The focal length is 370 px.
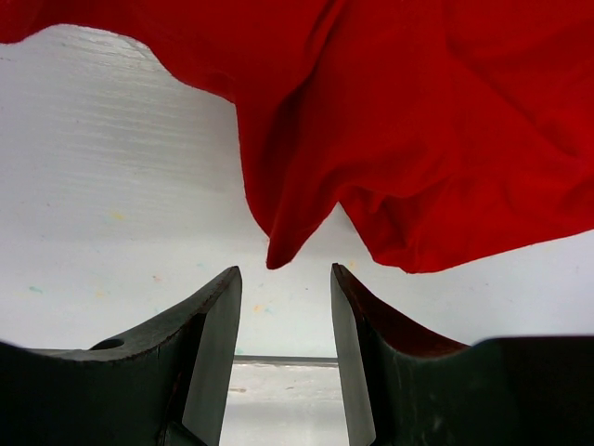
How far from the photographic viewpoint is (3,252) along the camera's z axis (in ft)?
0.604

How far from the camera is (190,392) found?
7.6cm

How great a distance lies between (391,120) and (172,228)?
12.6 cm

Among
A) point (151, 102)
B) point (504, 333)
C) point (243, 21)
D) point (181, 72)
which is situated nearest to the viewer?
point (243, 21)

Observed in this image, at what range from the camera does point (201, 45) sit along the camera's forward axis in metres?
0.090

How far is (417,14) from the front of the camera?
3.47 inches

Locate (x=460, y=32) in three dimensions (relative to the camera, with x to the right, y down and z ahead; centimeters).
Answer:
(5.2, -6.2, 11.7)

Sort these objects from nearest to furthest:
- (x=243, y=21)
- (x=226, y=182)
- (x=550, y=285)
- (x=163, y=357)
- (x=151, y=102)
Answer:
(x=163, y=357) < (x=243, y=21) < (x=151, y=102) < (x=226, y=182) < (x=550, y=285)

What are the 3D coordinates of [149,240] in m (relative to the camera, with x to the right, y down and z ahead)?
(-0.076, 0.007, 0.187)

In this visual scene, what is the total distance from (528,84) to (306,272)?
0.464 feet

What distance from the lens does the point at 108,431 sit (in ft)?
0.166

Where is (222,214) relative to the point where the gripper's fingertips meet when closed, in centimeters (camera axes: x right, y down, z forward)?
(-3.2, -2.5, 3.0)

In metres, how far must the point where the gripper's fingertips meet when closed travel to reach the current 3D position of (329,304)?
0.105

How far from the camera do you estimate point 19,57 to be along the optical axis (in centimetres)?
12.1

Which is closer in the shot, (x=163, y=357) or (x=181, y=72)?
(x=163, y=357)

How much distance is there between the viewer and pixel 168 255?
0.197 metres

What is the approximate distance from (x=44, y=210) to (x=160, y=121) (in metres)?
0.077

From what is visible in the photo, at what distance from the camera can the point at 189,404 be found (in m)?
0.075

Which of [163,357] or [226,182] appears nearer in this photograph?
[163,357]

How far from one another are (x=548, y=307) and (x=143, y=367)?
12.09 inches

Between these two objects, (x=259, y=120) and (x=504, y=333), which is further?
(x=504, y=333)

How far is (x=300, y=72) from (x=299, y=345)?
9.07 inches

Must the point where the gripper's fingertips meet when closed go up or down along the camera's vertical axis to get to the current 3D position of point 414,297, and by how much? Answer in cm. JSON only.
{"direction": "down", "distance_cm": 3.0}

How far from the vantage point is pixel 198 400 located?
8.0 cm

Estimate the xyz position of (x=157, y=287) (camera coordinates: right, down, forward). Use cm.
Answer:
(-8.3, 3.6, 21.6)

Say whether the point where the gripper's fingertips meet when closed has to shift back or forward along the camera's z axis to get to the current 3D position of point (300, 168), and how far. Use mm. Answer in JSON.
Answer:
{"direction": "back", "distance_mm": 45}

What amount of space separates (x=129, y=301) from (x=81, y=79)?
139 millimetres
